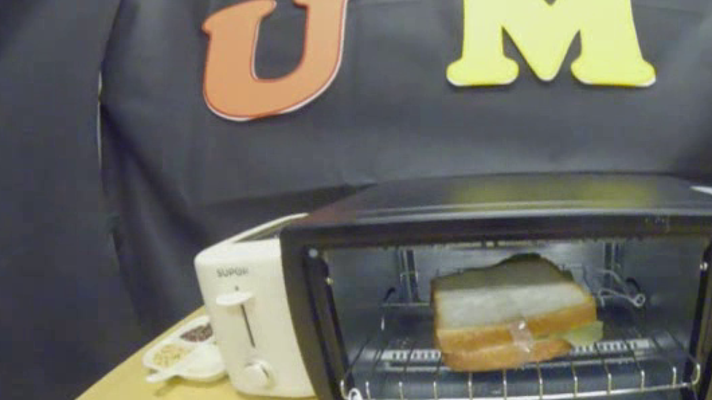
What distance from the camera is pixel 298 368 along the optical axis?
332 mm

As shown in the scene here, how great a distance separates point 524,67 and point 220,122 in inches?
19.71

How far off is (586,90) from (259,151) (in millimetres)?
516

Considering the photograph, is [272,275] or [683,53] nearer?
[272,275]

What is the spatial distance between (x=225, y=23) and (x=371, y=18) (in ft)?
0.977

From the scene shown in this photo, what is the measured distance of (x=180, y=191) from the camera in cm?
73.3

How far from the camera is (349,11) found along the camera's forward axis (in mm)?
685

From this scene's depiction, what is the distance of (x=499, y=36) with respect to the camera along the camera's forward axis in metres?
0.624

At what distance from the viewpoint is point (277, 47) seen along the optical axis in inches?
28.04

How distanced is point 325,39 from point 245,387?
1.960 ft

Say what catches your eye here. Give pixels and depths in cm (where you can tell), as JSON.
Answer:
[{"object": "small white dish", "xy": [186, 355], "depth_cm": 45.4}, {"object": "black toaster oven", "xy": [546, 301]}, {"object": "white pop-up toaster", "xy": [254, 314], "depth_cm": 33.3}]

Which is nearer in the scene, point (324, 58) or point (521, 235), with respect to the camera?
point (521, 235)

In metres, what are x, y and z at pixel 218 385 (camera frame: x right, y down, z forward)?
(-0.158, 0.199, 0.394)

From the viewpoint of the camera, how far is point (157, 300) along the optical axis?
740mm

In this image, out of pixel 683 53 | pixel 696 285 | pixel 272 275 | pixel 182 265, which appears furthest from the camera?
pixel 182 265

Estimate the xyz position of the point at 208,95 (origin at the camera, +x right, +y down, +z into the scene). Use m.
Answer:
(-0.283, -0.225, 0.733)

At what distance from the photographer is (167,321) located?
2.433ft

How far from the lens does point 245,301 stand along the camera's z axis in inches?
12.82
